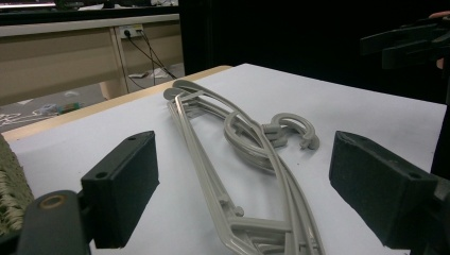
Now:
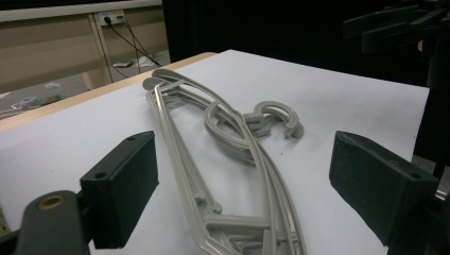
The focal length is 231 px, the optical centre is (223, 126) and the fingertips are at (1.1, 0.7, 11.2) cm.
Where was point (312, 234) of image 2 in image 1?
[331, 241]
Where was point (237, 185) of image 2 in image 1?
[255, 192]
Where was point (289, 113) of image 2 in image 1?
[305, 125]
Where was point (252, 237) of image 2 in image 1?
[273, 240]
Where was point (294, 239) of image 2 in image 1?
[313, 245]
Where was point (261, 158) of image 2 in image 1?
[280, 166]
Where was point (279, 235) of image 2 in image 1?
[299, 240]
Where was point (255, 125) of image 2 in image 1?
[272, 136]
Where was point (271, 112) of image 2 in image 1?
[287, 123]
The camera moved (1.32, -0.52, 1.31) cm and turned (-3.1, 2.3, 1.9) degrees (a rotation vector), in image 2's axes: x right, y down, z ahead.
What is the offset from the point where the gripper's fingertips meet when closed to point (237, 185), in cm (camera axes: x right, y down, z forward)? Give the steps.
Match in image 1: (255, 192)
Lens distortion: small, but the point shifts too little to triangulate reliably
Estimated depth ≈ 25.1 cm
Right of the camera = (x - centre x) * depth / focal length = (237 - 223) * 25.1 / 231 = 1.5 cm
Down from the camera = (y - centre y) * depth / focal length = (185 - 126) * 25.1 / 231 = 6.4 cm
From the fingertips = (right, down, depth) - fingertips = (1.5, 6.4, 25.1) - (1.1, 0.7, 11.2) = (0.4, 5.7, 13.9) cm
Is that point where the fingertips would close? no
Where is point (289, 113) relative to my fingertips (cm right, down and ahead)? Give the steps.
Match in image 1: (305, 125)
Lens distortion: small
Without the rotation = (305, 125) rotated by (3.1, -2.3, -1.9) degrees = (295, 110)
Disparity in x = 295 - 289 = 6 px, too small to triangulate
Estimated depth ≈ 33.6 cm
Right of the camera = (x - centre x) * depth / focal length = (289 - 223) * 33.6 / 231 = 9.6 cm
Down from the camera = (y - centre y) * depth / focal length = (113 - 126) * 33.6 / 231 = -1.9 cm
From the fingertips = (right, down, depth) - fingertips = (9.6, -1.9, 33.6) - (1.1, 0.7, 11.2) = (8.5, -2.6, 22.4) cm
Is that point where the fingertips would close? no
